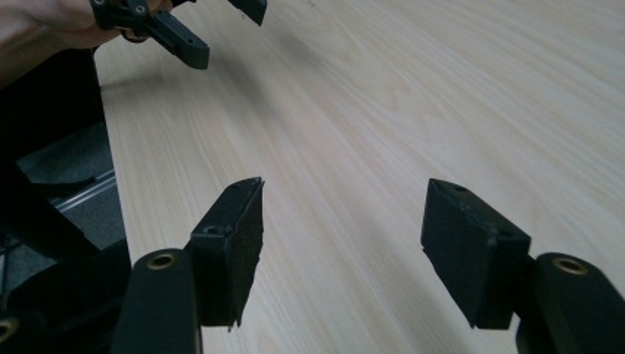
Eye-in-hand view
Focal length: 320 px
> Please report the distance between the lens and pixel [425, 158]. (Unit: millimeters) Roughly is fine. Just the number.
231
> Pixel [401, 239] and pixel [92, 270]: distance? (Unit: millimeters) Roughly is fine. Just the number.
337
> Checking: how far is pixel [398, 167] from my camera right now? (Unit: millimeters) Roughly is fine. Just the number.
232
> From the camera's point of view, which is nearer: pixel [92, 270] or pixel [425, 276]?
pixel [425, 276]
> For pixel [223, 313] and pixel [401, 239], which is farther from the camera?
pixel [401, 239]
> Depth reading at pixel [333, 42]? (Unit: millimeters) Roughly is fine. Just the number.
326
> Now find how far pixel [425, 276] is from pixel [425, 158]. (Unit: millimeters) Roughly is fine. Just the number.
85
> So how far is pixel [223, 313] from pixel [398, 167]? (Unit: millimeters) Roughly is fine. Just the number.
184
